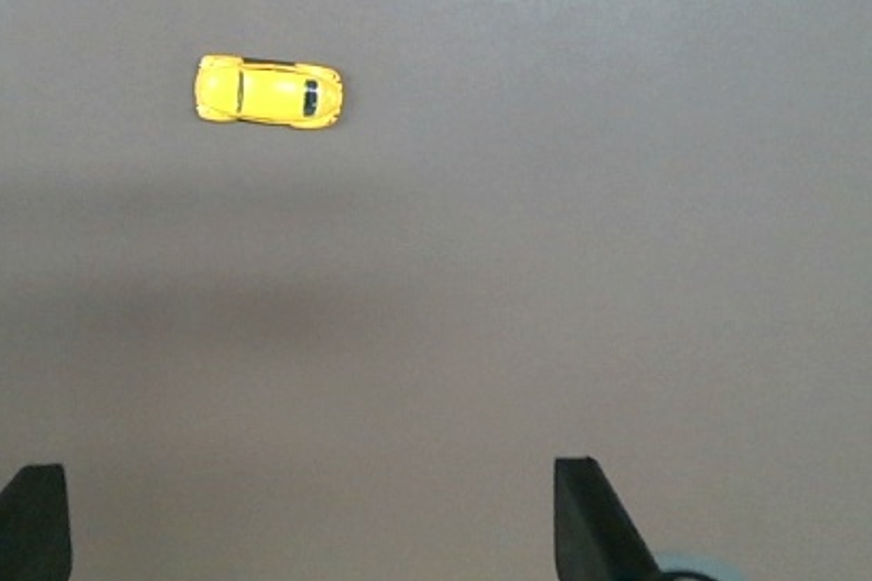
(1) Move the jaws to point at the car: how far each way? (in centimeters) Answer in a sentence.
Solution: To center the car on the tool axis, the gripper moves 5.4 cm to the left and 6.6 cm up.
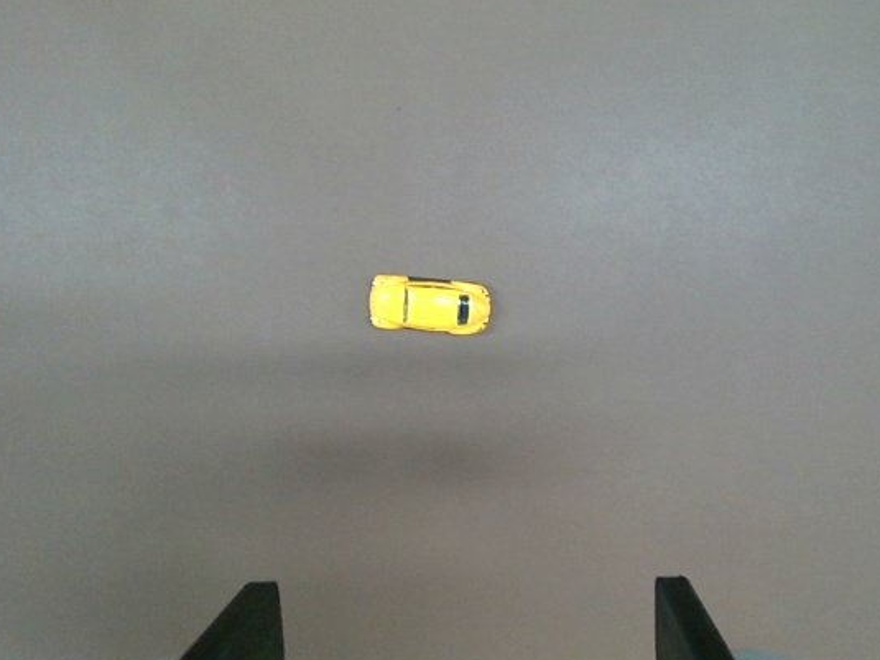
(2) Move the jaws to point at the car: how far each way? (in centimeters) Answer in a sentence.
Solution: To center the car on the tool axis, the gripper moves 5.5 cm to the left and 5.8 cm up.
